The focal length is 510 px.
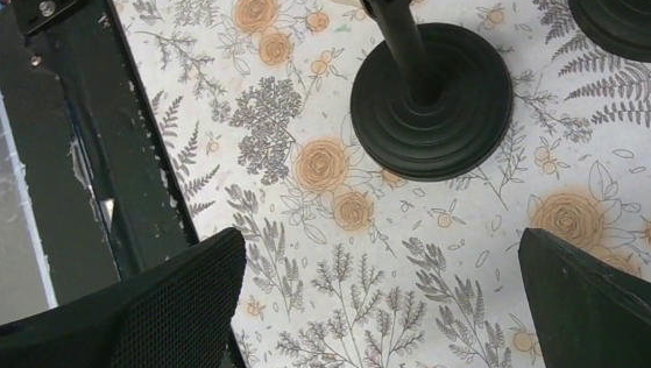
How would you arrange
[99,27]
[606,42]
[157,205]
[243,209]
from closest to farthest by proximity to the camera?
[606,42] → [243,209] → [157,205] → [99,27]

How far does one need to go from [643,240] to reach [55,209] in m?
0.44

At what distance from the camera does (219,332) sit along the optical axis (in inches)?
5.25

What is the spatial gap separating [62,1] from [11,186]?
0.17 meters

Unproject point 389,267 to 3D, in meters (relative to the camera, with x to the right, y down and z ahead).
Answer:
(0.043, 0.056, 0.335)

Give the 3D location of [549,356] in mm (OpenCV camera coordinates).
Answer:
(56, 44, 121)

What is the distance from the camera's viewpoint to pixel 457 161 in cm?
32.0

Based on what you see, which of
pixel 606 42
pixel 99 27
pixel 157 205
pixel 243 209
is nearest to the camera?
pixel 606 42

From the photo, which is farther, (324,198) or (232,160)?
(232,160)

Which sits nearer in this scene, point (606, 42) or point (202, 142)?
point (606, 42)

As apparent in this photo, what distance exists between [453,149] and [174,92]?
23.8cm

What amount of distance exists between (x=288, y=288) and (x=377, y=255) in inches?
2.68

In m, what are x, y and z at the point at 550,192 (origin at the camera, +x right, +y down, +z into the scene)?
(0.144, 0.006, 0.308)

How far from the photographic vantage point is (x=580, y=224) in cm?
29.8

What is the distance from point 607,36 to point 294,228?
0.812 ft

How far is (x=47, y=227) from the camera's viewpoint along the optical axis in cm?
43.8

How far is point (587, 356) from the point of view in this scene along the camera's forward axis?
3.81 inches

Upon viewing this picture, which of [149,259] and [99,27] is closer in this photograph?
[149,259]

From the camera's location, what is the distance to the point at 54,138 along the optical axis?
1.501 feet

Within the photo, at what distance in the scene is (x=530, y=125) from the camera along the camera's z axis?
0.32 metres

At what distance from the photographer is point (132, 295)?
99 mm

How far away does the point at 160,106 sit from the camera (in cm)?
43.0

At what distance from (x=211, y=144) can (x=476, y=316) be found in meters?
0.24
